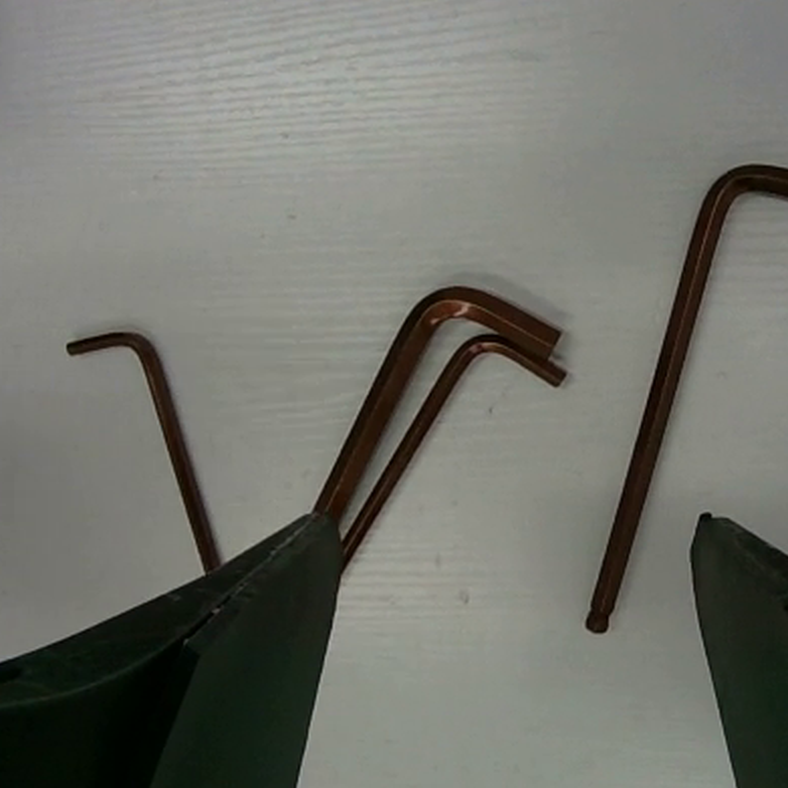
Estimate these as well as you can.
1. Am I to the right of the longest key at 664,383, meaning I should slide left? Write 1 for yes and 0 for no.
0
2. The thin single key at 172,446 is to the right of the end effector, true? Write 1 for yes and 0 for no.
0
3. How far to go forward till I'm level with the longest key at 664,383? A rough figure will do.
About 9 cm along the axis.
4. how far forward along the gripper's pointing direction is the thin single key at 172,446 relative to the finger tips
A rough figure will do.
Approximately 9 cm.
